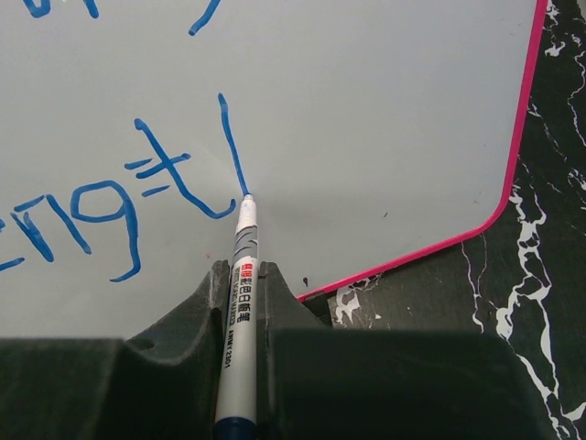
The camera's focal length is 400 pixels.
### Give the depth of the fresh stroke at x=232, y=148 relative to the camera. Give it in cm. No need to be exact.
about 18 cm

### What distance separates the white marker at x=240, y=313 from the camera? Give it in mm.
about 99 mm

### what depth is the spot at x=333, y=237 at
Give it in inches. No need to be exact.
about 9 in

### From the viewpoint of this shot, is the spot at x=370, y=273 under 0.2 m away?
no

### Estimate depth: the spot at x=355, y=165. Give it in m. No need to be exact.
about 0.21 m

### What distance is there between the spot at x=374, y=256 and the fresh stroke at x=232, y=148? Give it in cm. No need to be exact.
about 12 cm

